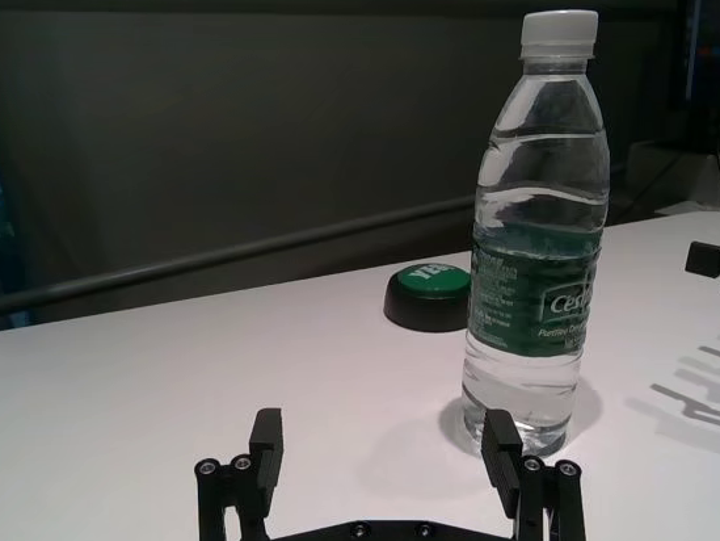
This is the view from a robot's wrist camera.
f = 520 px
Query: What distance separates pixel (198, 449) from the camera? A rough figure will do.
Result: approximately 309 millimeters
Query: Is the distance from the camera to pixel (175, 34) smaller than the distance from the camera to pixel (609, 58)? Yes or no?
Result: yes
Query: How much farther away does pixel (33, 150) sit than pixel (690, 532)? A rough figure will do.
Result: approximately 542 millimeters
Query: Is pixel (407, 444) further back in the scene than pixel (5, 282)? Yes or no?
Result: no
